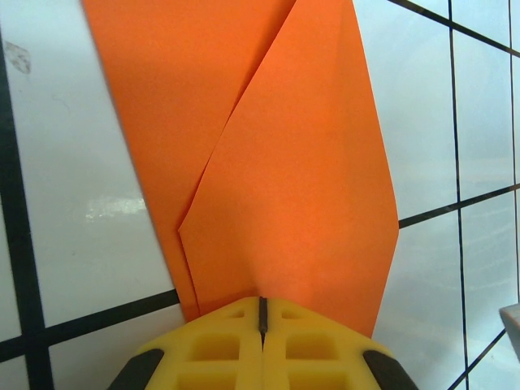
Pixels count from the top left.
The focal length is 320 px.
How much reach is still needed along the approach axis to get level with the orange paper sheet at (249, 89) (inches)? 1.2
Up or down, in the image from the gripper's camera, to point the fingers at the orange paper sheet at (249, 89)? up
